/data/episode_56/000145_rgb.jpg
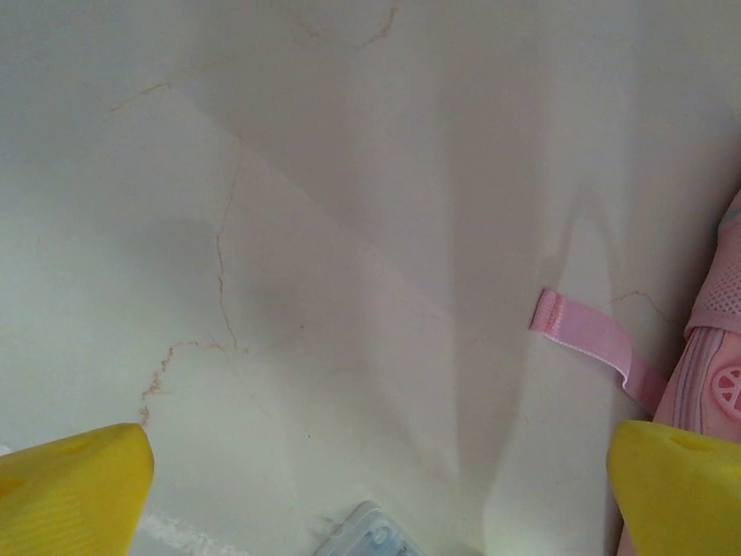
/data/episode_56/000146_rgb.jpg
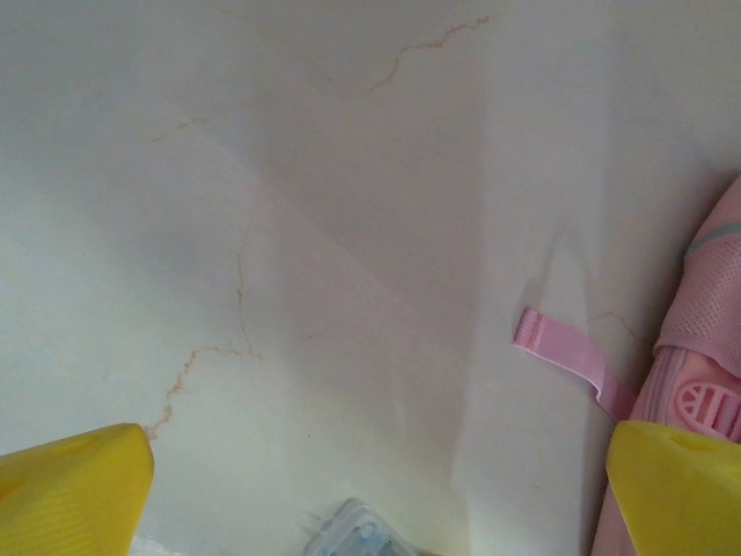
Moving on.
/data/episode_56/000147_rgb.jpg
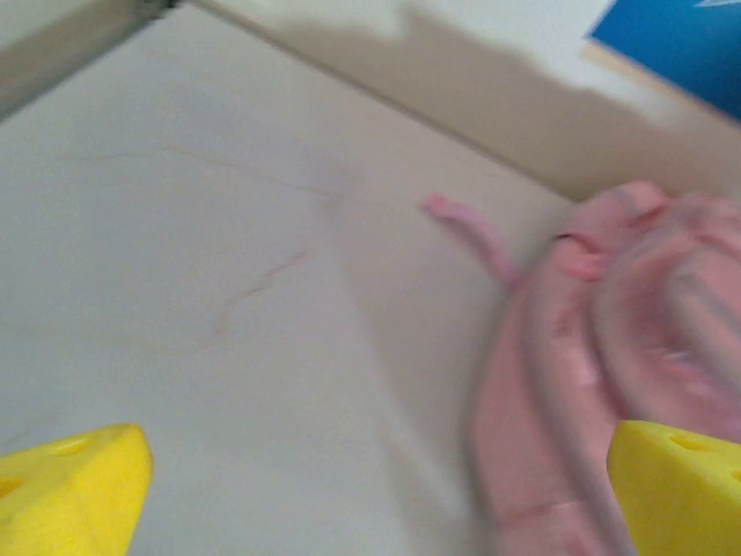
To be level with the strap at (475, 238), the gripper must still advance twelve inches.
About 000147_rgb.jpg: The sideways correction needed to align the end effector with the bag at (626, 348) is five inches right.
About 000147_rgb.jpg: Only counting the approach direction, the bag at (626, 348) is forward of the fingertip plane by five inches.
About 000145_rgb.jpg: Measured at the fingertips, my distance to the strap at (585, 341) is eight inches.
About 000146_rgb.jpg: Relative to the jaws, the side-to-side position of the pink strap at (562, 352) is five inches right.
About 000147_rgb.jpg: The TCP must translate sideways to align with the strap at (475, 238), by three inches right.
